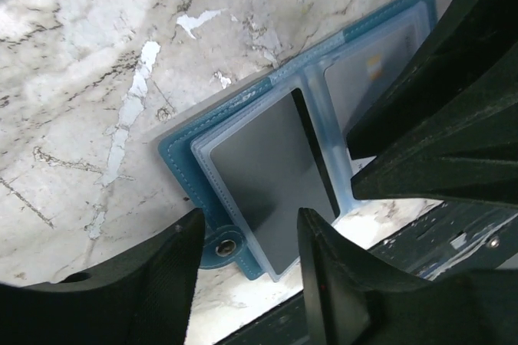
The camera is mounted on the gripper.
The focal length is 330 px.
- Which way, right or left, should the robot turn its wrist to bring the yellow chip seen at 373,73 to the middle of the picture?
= right
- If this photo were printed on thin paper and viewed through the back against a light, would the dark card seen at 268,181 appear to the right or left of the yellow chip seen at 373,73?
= right
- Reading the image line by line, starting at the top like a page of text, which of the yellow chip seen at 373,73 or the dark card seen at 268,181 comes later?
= the dark card
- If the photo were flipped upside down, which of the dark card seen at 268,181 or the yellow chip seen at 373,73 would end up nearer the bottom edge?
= the yellow chip
